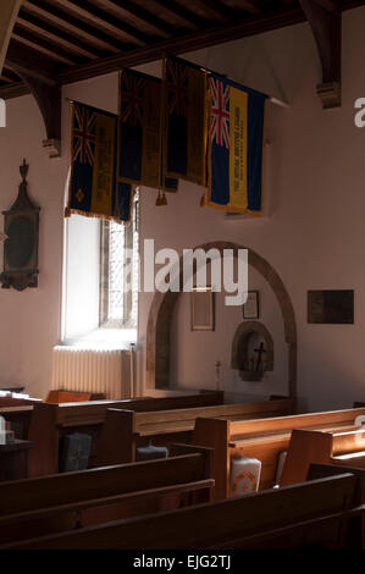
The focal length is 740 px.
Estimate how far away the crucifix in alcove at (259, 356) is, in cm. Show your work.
Opposite edges: (260, 342), (262, 369)
True span: about 30.5 cm
Span in the image = sqrt((262 - 260)^2 + (369 - 342)^2) = 27 px
Distance = focal length * true span / span in the image = 740 * 30.5 / 27 = 835.9 cm
